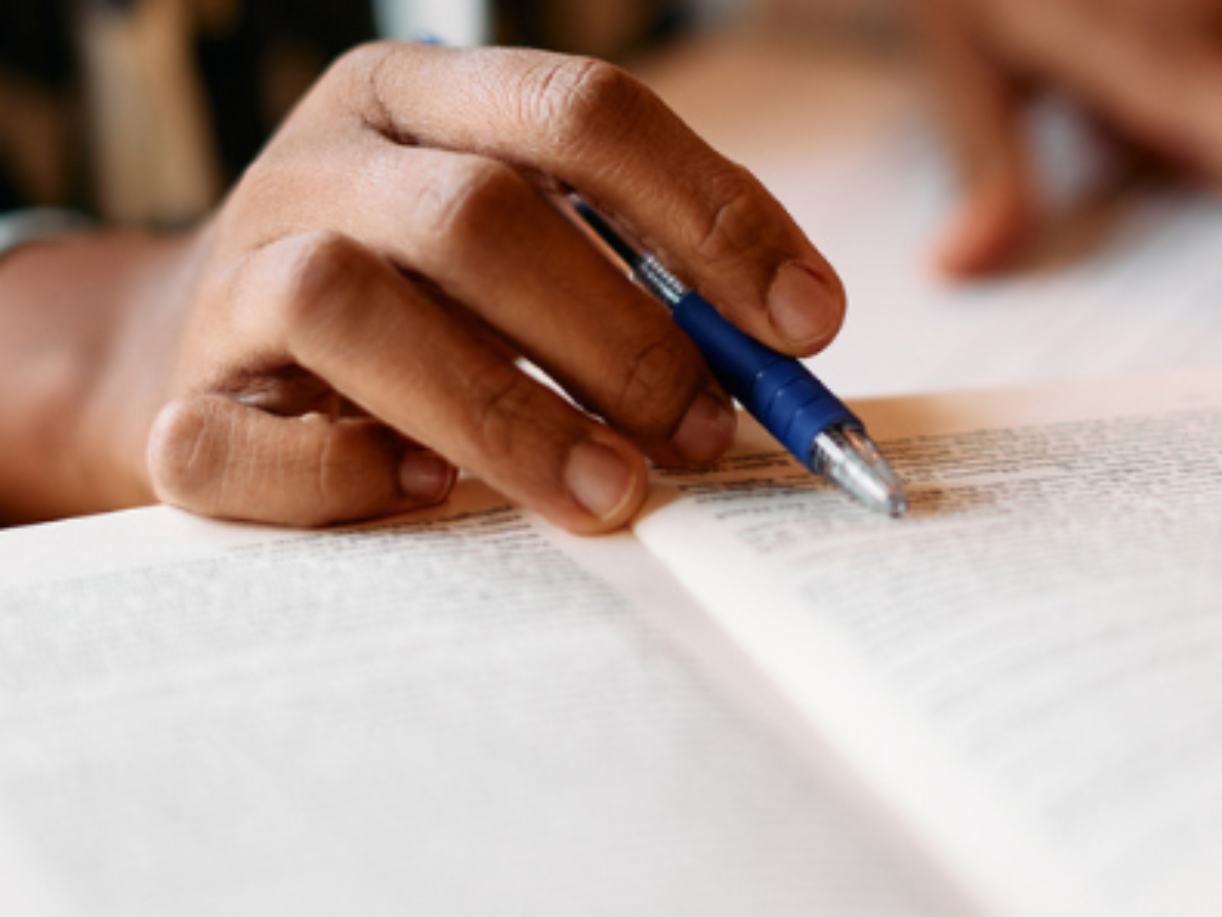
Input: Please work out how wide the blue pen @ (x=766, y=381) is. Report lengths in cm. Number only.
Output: 1.1
